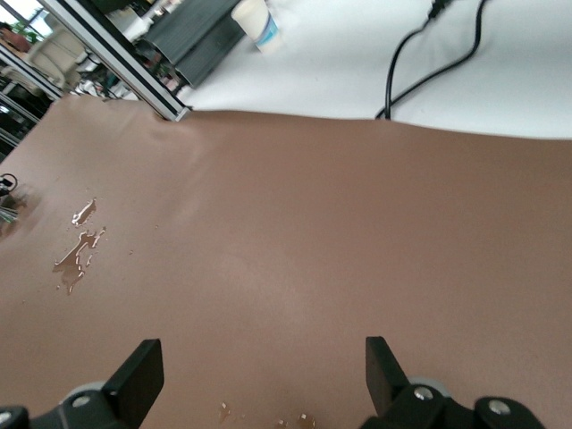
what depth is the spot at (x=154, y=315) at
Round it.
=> Estimated at 44 cm.
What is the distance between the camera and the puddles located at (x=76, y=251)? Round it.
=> I'd say 65 cm.
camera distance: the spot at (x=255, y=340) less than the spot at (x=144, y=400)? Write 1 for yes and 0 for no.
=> 0
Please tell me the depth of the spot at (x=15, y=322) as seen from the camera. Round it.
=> Maybe 63 cm.
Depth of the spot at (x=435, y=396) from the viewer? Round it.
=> I'd estimate 10 cm.
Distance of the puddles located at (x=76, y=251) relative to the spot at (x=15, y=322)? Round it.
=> Close to 16 cm.
